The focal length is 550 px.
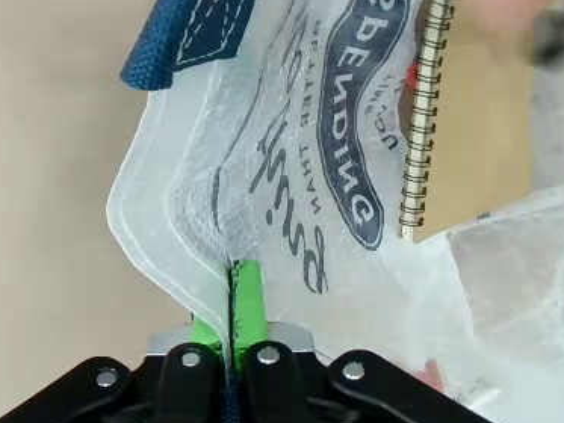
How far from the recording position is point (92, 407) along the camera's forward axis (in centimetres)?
9.5

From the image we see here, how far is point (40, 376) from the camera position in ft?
1.234

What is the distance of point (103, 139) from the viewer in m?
0.333

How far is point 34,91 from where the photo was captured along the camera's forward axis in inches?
12.56

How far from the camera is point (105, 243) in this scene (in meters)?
0.352

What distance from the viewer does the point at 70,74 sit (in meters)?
0.319

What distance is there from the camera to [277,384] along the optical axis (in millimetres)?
101

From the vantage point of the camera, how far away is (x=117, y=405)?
100mm

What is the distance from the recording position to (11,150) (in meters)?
0.328

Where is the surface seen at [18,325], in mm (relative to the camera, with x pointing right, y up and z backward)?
(-190, -87, -363)

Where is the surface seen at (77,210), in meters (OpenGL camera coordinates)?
(-0.134, -0.001, -0.343)

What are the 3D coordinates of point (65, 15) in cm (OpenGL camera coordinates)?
(-13.4, 12.2, -30.8)
